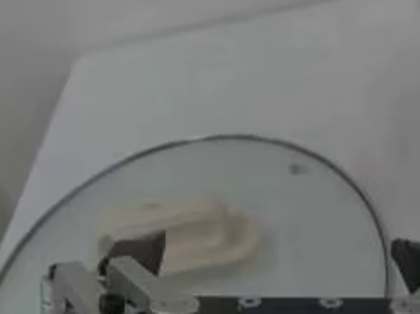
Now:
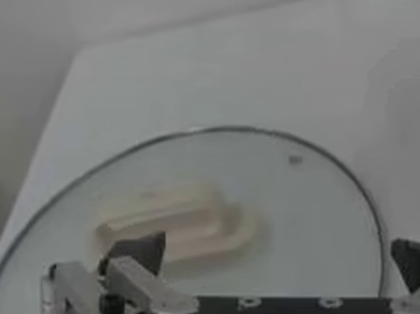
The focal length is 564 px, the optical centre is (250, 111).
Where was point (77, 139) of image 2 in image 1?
[78, 146]
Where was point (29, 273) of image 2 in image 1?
[30, 281]
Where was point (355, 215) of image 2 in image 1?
[358, 225]
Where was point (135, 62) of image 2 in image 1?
[136, 69]
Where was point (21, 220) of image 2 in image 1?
[21, 229]
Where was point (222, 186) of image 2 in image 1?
[224, 195]
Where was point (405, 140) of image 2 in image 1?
[407, 150]
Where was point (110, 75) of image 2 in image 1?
[110, 82]
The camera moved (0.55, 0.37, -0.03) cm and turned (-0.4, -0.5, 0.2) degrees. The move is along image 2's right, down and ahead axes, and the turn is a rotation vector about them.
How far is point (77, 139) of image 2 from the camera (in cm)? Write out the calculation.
Same point in image 1: (78, 146)
Lens distortion: small
Corrected for the turn = (78, 146) rotated by (0.4, 0.5, -0.2) degrees = (84, 143)
Shift in x = 84 − 77 = 7 px, too small to triangulate
Estimated depth ≈ 53.0 cm
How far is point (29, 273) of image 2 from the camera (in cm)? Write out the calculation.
Same point in image 1: (30, 281)
Lens distortion: small
Corrected for the turn = (30, 281) rotated by (0.4, 0.5, -0.2) degrees = (37, 277)
Shift in x = 37 − 29 = 8 px, too small to triangulate
Estimated depth ≈ 40.6 cm
